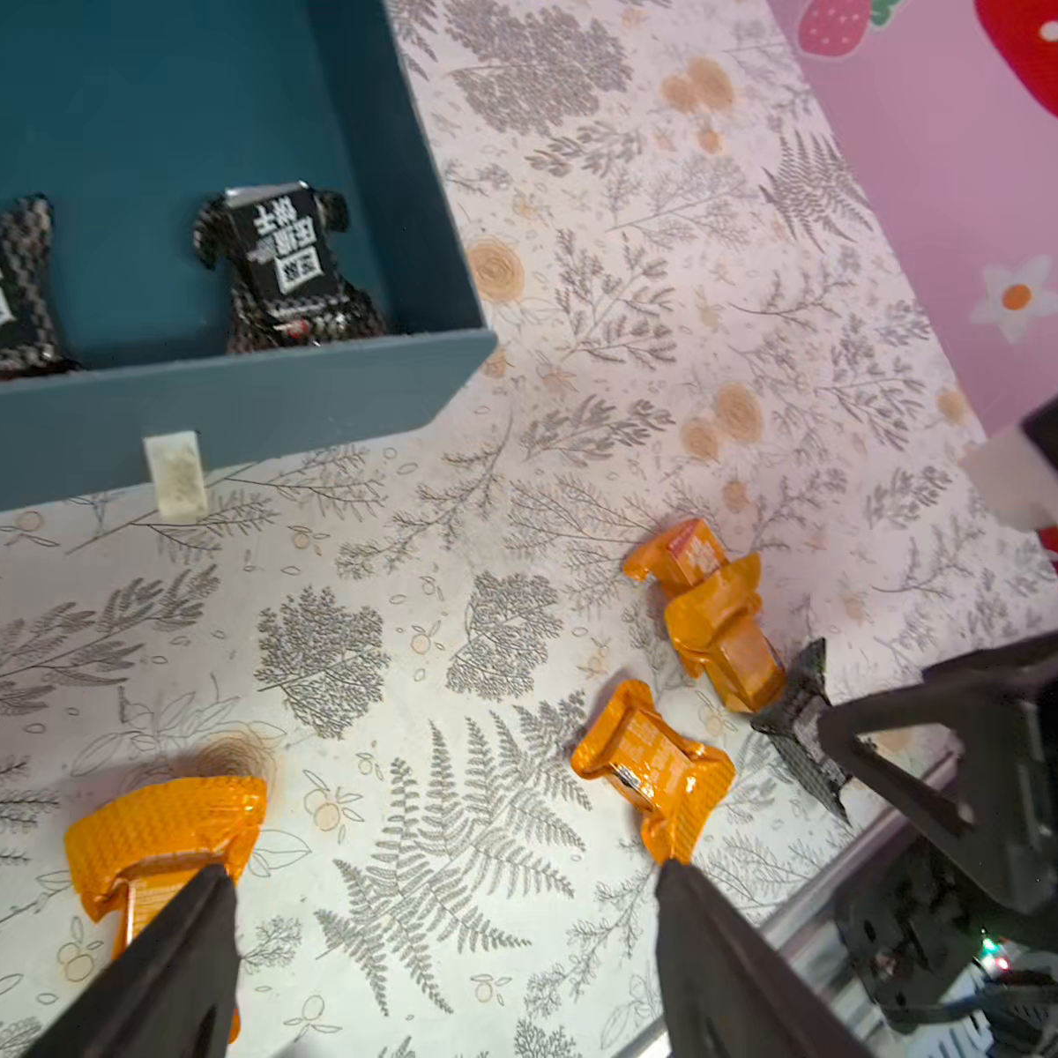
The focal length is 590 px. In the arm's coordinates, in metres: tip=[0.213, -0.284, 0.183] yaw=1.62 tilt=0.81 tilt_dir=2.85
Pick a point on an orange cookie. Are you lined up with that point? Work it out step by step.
Orange cookie: pixel (162, 844)
Spot straight below the gripper: (323, 792)
Offset right in the image ≈ -0.058 m
Offset up in the image ≈ -0.013 m
Image right, in the arm's axes = (cos(yaw), sin(yaw)) = (cos(1.62), sin(1.62)) = (-0.049, 0.999)
Image up, in the arm's axes = (-sin(yaw), cos(yaw)) = (-0.999, -0.049)
Move = offset right · image right + offset up · image up = -0.058 · (-0.049, 0.999) + (-0.013) · (-0.999, -0.049) = (0.016, -0.057) m
Goal = tip + move = (0.213, -0.284) + (0.016, -0.057) = (0.229, -0.341) m
Length of the move = √(0.016² + (-0.057)²) = 0.059 m
Lined up (within 0.02 m)? 0.059 ≥ 0.02, so no
